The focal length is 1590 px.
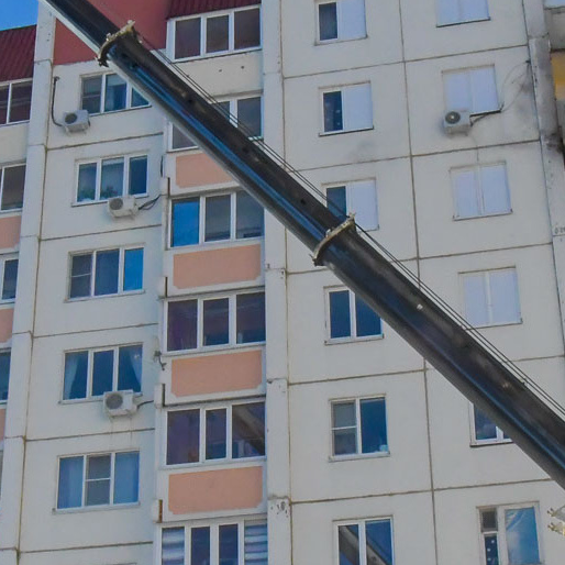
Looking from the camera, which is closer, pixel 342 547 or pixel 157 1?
pixel 342 547

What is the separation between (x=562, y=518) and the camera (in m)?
22.8

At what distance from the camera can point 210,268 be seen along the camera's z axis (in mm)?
37701

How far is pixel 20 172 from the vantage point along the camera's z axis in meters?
41.2

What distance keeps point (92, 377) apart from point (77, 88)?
865cm

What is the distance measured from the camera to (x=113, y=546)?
115 feet

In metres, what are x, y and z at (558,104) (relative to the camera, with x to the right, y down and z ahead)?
(6.35, -4.07, 37.25)

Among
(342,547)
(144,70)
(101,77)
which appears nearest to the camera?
(144,70)

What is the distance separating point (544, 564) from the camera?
106 ft

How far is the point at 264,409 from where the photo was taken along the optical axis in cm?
3574

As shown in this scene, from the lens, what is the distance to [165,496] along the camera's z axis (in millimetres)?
34758

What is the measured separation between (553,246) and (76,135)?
12.8 metres

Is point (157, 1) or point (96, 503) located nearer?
point (96, 503)

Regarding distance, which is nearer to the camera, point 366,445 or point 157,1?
point 366,445

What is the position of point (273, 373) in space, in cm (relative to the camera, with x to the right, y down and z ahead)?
(-21, 203, 3546)

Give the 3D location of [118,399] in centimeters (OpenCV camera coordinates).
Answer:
(-379, 269, 3634)

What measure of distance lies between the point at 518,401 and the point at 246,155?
6302 mm

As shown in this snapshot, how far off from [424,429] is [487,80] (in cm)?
927

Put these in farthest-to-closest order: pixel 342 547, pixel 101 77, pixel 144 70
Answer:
pixel 101 77, pixel 342 547, pixel 144 70

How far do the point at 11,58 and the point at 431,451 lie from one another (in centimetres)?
1712

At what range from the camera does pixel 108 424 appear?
120ft

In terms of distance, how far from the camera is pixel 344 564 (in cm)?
3337

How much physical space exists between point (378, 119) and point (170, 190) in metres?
5.32
